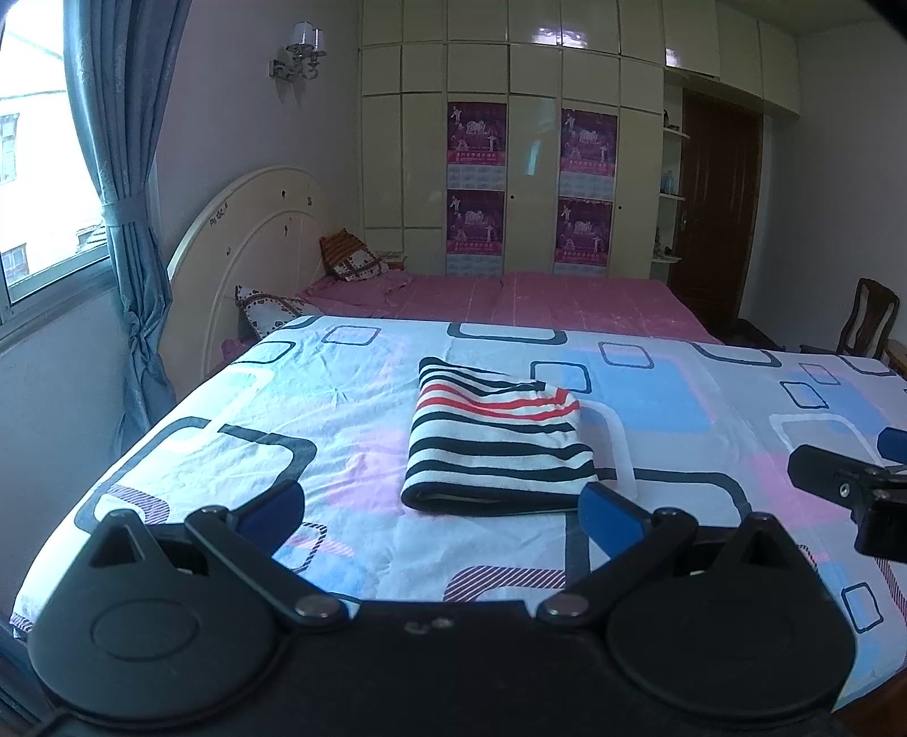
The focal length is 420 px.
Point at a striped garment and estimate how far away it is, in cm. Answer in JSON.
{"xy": [496, 445], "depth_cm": 45.8}
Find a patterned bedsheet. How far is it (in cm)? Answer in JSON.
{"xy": [238, 419], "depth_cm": 55.8}
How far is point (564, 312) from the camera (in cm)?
169.7
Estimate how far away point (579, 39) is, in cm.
197.7
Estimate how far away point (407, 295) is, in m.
2.045
